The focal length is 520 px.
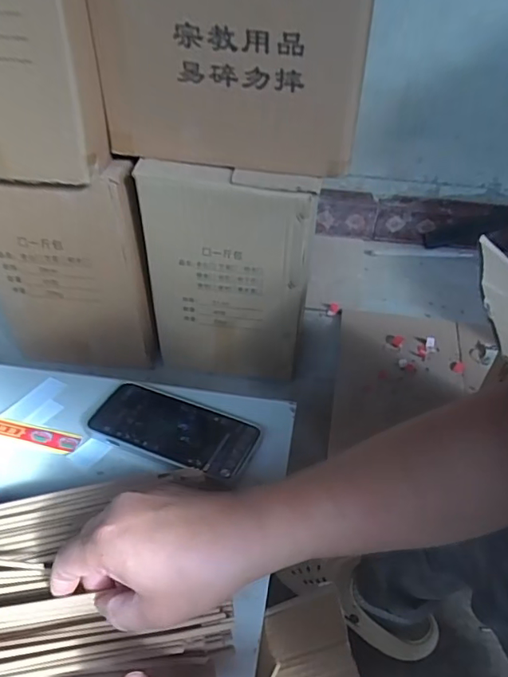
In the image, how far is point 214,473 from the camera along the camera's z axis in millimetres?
449

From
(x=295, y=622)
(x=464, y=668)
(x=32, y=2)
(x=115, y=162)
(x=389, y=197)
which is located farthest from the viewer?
(x=389, y=197)

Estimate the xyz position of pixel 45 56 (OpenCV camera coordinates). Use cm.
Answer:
(-30.0, -38.5, 88.1)

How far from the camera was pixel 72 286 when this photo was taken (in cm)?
110.9

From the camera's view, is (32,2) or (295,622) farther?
(32,2)

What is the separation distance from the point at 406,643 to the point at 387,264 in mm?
1101

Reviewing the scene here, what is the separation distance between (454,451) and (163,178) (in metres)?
0.76

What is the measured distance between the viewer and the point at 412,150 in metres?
1.54

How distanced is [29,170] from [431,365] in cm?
90.3

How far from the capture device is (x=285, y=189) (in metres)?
0.95

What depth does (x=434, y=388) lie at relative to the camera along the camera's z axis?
3.853 feet

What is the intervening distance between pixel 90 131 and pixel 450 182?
3.339 feet

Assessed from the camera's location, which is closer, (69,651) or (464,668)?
(69,651)

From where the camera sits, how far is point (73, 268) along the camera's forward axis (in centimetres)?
108.6

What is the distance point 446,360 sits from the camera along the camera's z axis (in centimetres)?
124.1

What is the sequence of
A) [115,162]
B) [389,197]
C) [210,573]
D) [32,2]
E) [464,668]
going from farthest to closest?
[389,197] → [115,162] → [32,2] → [464,668] → [210,573]

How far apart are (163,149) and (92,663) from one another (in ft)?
2.87

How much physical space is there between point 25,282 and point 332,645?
933 mm

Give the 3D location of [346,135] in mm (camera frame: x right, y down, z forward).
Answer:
(157, -312, 958)

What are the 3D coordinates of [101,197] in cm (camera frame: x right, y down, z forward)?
(-25.8, -21.7, 97.8)

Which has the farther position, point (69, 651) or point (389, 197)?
point (389, 197)

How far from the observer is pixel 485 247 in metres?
0.71

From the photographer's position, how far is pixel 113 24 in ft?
2.92
